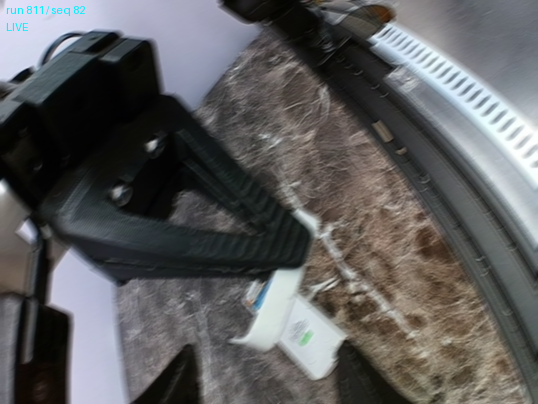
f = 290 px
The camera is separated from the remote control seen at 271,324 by 8.6cm.
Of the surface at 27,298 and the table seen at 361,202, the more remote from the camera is the table seen at 361,202.
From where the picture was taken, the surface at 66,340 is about 7.7cm away.
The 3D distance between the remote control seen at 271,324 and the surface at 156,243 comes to 4.4cm.
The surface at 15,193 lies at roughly 6.9cm from the camera.
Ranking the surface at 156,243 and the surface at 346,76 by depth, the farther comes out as the surface at 346,76.
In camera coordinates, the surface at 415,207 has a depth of 23.3cm.
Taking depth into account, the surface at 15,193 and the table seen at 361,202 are 27.2cm apart.
